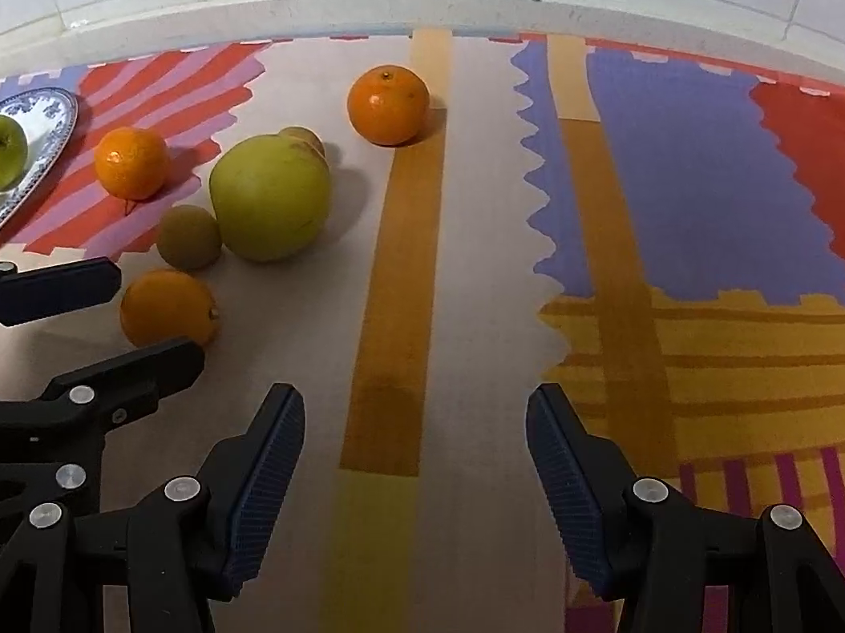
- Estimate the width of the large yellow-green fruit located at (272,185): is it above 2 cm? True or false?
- true
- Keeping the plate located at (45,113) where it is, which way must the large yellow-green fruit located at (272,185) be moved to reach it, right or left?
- left
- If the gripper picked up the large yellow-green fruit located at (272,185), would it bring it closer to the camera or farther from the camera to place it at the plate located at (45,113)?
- farther
